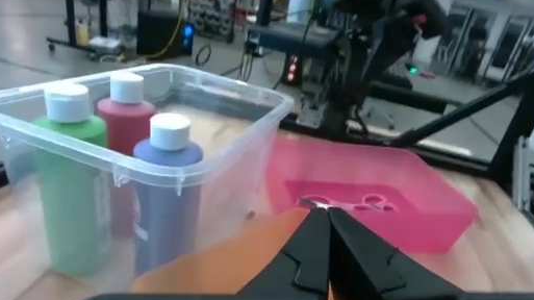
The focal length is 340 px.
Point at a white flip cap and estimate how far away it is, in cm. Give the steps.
Location: (170, 123)
Edges: (150, 131), (188, 131)
Size in the image = 188 − 150 = 38 px
True size ≈ 2.6 cm
Distance = focal length × true size ÷ size in the image = 340 × 2.6 ÷ 38 = 23.3 cm
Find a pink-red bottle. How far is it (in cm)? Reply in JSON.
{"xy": [125, 111], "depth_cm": 29.6}
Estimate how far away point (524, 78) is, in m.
0.629
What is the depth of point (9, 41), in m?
3.732
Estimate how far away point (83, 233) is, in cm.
26.2
